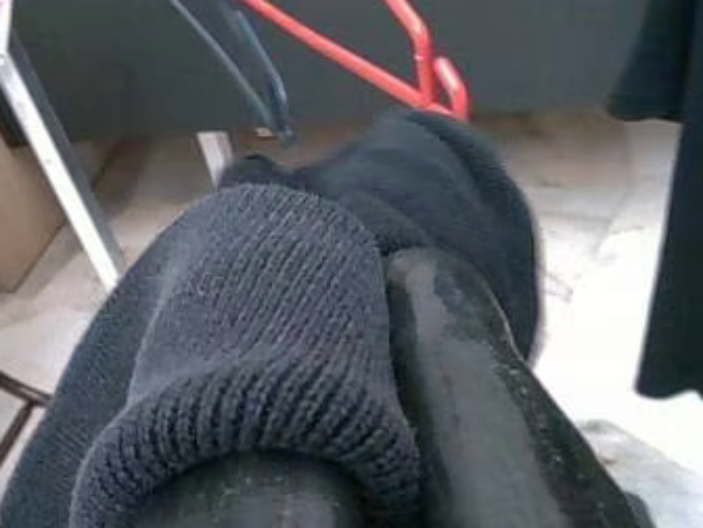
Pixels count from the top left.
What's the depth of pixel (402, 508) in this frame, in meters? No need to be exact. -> 0.06 meters
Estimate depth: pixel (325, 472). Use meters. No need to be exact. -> 0.06 meters
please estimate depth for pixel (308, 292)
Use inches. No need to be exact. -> 3 inches
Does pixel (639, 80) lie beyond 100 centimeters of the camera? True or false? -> false
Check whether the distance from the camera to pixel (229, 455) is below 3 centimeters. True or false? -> false
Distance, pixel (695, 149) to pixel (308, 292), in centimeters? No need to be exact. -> 63 centimeters
